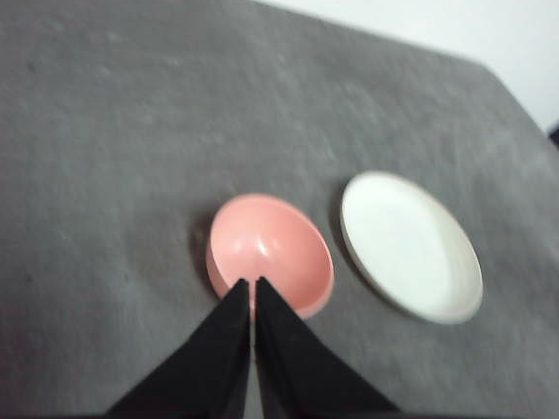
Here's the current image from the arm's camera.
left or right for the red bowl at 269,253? right
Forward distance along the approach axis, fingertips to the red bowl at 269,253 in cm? 28.8 centimeters
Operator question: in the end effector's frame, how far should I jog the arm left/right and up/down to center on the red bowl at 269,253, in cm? right by 1.6 centimeters; down by 14.9 centimeters
